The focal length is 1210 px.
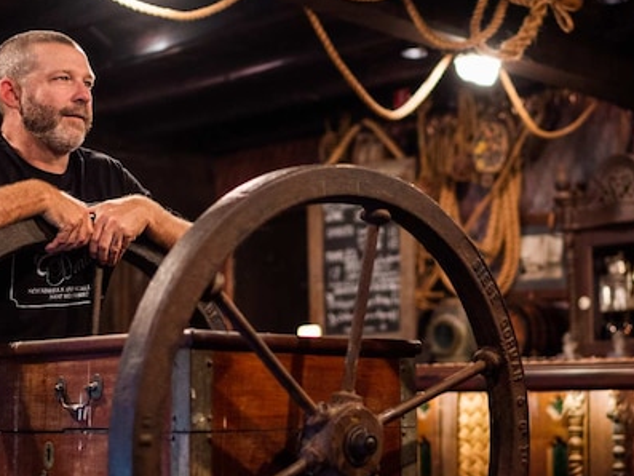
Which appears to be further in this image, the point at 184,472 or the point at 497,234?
the point at 497,234

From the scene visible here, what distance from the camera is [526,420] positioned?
6.96 feet

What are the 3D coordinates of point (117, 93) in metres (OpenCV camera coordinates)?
(-1.29, -0.93, 8.06)

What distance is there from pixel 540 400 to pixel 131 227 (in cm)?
262

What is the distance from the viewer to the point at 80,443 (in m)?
1.97

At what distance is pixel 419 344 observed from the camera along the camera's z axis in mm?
2236

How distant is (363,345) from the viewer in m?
2.03

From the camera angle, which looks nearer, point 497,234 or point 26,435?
point 26,435

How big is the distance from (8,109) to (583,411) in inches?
98.1

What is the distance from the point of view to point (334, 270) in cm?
837

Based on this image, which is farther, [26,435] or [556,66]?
[556,66]

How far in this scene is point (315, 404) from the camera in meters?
1.83

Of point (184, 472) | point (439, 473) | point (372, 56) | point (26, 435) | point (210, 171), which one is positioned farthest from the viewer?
point (210, 171)

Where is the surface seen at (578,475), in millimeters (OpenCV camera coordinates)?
(953, 863, 4317)

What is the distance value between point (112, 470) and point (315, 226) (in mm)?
6952

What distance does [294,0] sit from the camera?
5.07 meters

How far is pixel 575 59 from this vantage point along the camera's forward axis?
6.31m

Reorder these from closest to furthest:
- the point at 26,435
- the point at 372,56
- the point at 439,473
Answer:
the point at 26,435, the point at 439,473, the point at 372,56

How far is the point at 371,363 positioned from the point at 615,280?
16.0 ft

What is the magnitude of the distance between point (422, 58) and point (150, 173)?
2742 millimetres

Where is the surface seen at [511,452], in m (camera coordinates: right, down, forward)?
(0.34, 0.37, 2.06)

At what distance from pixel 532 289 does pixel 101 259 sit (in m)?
5.41

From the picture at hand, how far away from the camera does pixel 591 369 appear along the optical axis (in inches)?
157
